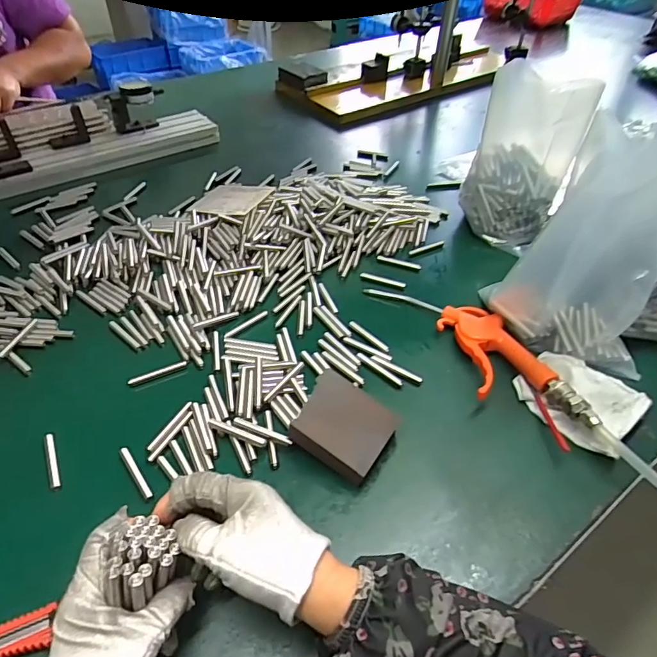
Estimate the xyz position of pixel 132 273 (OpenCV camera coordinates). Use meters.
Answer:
(-0.248, -0.069, 0.598)

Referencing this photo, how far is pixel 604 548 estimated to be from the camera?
1.246m

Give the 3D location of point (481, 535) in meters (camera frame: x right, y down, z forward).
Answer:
(0.119, 0.162, 0.369)

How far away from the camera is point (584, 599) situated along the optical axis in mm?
1250

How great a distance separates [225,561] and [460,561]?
185 mm

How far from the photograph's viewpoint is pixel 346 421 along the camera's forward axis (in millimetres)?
404

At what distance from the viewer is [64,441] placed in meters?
0.425

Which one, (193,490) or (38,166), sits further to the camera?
(38,166)

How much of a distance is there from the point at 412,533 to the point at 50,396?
36.5 centimetres

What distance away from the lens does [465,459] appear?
423 mm

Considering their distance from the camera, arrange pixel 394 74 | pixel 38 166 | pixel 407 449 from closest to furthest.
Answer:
pixel 407 449, pixel 38 166, pixel 394 74

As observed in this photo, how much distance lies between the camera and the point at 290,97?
3.595 feet

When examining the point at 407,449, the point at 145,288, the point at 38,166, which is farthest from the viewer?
the point at 38,166

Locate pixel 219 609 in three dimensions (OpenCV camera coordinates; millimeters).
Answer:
(-76, 197, 330)

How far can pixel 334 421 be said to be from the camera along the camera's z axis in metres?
0.402

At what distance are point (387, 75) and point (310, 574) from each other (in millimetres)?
1159

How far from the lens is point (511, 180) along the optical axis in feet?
2.085

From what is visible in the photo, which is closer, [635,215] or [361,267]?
[635,215]

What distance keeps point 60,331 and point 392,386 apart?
0.373 meters

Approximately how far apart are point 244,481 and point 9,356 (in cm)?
34.6

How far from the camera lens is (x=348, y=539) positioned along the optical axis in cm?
36.6

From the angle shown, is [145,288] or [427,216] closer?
[145,288]

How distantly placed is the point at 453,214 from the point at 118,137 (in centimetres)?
60.9
